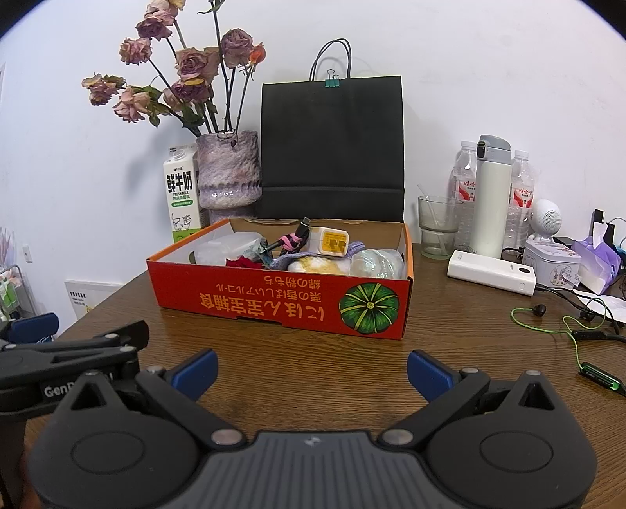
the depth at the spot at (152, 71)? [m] around 0.526 m
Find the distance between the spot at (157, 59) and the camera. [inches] around 20.1 in
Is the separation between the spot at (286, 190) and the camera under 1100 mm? yes
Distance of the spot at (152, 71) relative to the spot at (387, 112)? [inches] around 24.8 in
